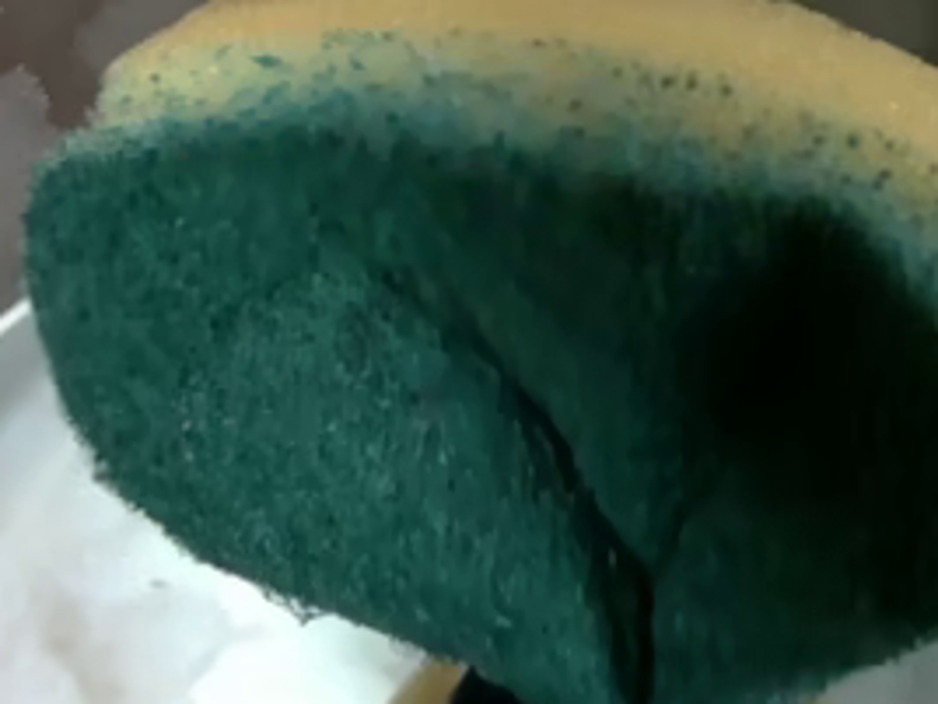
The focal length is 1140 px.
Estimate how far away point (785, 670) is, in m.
0.069
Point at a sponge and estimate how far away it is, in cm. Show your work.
Position in the image: (621, 337)
Edges: (470, 660), (787, 8)
Apparent size = √((787 − 470)² + (660 − 8)²) = 725 px
Actual size ≈ 4.6 cm
Depth = focal length × actual size ÷ apparent size = 1140 × 4.6 ÷ 725 = 7.2 cm
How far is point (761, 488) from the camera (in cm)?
6.9
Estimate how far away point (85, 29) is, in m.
0.151
